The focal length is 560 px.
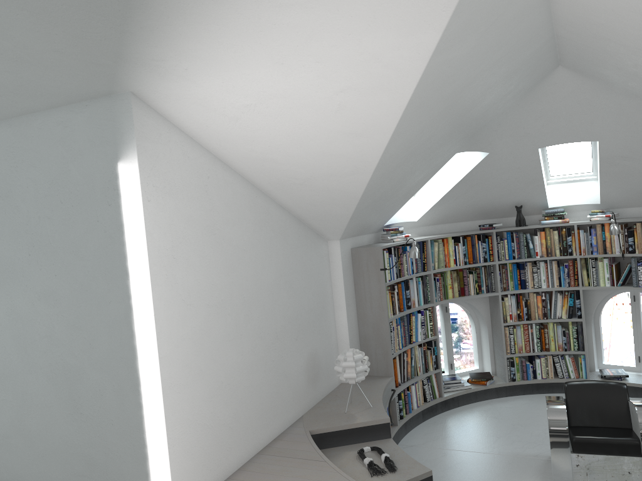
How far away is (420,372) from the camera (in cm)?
637

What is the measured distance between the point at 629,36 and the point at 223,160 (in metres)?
2.71

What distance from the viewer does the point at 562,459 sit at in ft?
14.9

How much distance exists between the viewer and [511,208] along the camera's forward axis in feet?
22.6

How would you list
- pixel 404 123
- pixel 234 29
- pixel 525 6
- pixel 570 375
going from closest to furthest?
1. pixel 234 29
2. pixel 525 6
3. pixel 404 123
4. pixel 570 375

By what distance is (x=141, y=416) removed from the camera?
3436 millimetres

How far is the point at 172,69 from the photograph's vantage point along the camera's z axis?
3.07m

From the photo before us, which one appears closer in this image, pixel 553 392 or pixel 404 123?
pixel 404 123

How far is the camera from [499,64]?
12.0ft

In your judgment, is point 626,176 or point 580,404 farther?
point 626,176

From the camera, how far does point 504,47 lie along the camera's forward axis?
11.2 feet

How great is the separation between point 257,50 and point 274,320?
8.05 feet

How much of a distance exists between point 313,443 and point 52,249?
2.39 m

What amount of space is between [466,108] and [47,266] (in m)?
3.15

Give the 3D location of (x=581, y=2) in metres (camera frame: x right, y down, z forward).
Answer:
(1.39, -1.18, 2.97)

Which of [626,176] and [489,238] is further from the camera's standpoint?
[489,238]

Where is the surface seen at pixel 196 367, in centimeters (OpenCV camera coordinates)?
(-82, 95, 366)

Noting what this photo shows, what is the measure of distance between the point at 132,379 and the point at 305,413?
1982mm

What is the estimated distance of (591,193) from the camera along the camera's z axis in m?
6.66

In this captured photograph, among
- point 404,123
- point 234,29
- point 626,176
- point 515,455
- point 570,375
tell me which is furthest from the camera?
point 570,375

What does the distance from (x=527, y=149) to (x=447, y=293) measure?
1907mm

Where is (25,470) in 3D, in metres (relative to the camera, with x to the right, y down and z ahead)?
(-2.09, 1.75, 3.93)

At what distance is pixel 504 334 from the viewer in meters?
6.77
